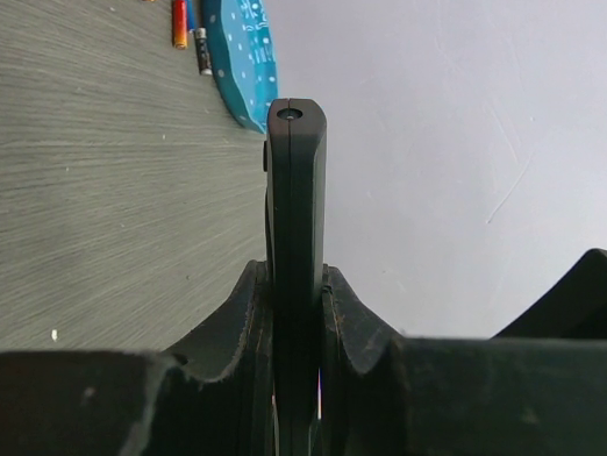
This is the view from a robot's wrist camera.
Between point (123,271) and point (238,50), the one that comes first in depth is point (123,271).
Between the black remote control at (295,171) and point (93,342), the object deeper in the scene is point (93,342).
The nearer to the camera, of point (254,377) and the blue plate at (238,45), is point (254,377).
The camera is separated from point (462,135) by 0.705 m.
